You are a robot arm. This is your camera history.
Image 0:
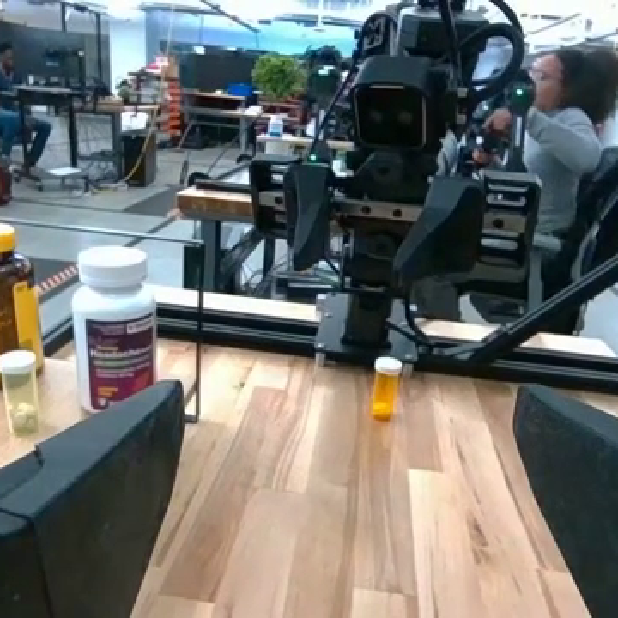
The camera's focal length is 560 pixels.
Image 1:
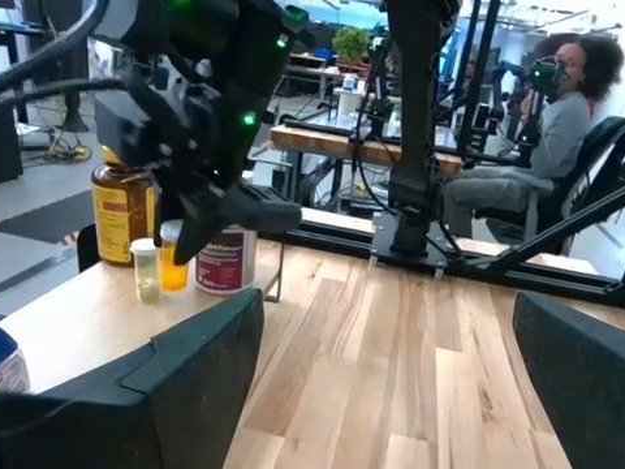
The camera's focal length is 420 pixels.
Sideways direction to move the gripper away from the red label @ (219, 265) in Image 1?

Right

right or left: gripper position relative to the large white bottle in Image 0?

Right

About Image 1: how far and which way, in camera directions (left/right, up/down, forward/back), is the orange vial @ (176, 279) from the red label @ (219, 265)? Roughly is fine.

Left: 44 millimeters; down: 15 millimeters; back: 2 millimeters

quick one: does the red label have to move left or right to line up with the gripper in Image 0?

Right

